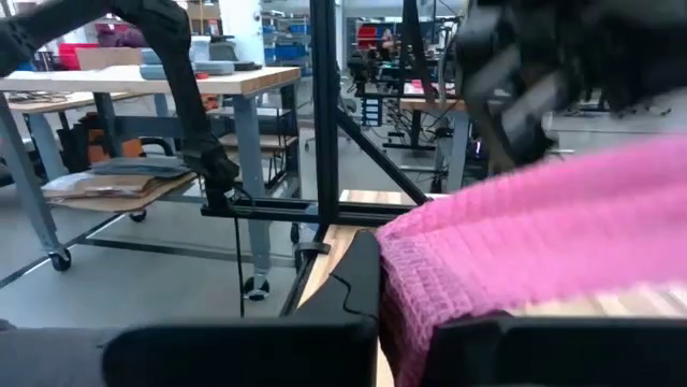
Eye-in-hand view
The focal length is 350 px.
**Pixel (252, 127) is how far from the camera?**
138 cm

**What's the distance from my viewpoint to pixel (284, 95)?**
187 cm

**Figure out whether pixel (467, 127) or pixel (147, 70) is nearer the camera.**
pixel (147, 70)

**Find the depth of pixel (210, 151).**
67 cm

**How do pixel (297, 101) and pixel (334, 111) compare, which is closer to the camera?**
pixel (334, 111)

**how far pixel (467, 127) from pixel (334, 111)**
179 cm

